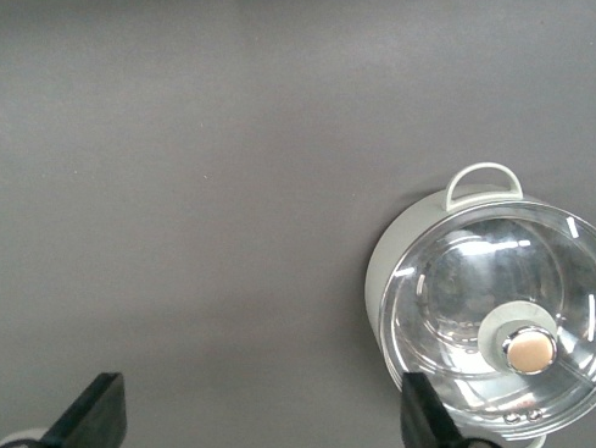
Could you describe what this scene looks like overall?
The camera looks down on a plain grey surface, most of which is empty. On the right sits a pale pot with a looped handle, covered by a clear lid that has a round knob in the middle. Two dark gripper fingers poke in from the bottom edge.

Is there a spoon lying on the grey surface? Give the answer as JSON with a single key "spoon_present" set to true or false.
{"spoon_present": false}

From the camera, how far is the round knob near (530,350)?
15.7 in

Along the viewing direction, how far away is the spot at pixel (109,303)?
23.8 in

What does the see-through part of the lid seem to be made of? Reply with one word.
Glass

